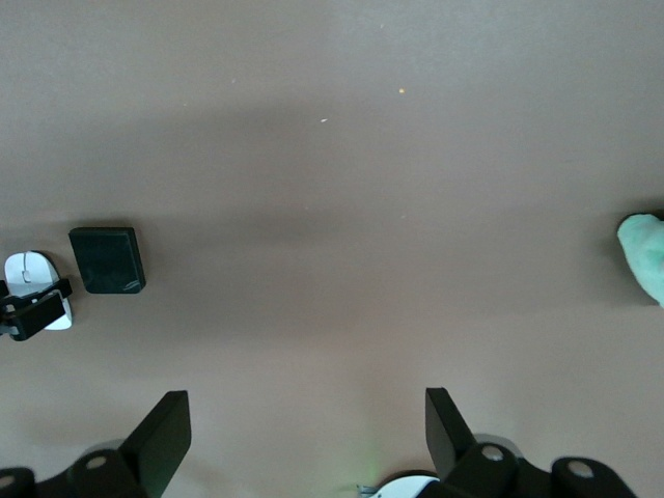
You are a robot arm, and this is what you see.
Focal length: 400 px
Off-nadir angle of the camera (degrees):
25
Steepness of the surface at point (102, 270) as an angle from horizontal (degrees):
3
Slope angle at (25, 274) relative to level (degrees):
10
